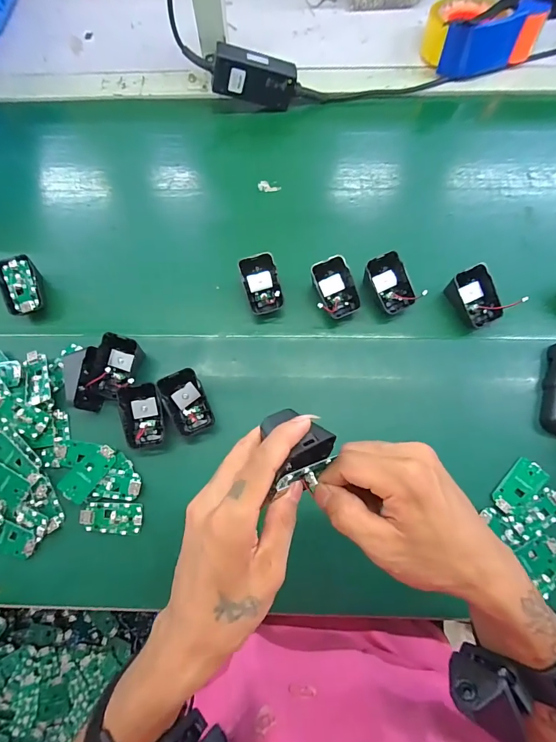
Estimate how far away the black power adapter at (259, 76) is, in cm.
52.8
